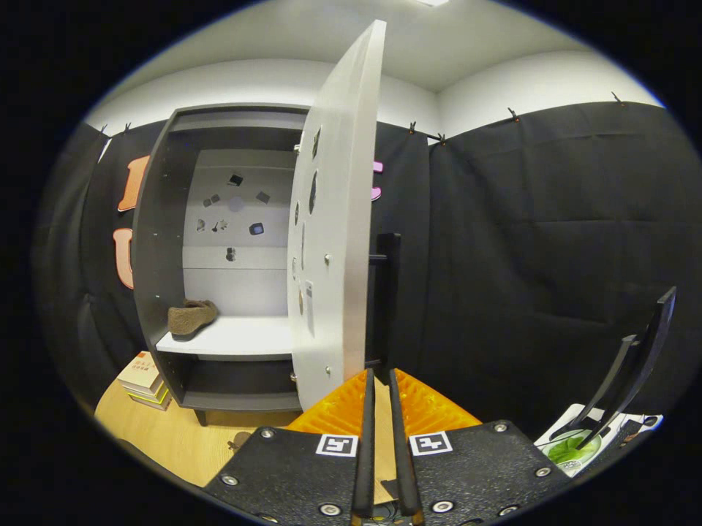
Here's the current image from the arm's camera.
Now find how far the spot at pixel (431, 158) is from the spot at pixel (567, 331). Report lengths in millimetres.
Close to 1074 mm.

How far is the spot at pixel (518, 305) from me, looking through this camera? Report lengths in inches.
Depth: 28.3 in.

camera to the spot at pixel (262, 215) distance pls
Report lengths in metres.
The camera is 0.688 m from the spot at pixel (262, 215).

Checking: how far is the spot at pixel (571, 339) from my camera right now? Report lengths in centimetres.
Depth: 51.0 cm.

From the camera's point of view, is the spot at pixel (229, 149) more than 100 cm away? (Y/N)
N

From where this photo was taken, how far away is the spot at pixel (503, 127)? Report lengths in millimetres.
723 mm or so.

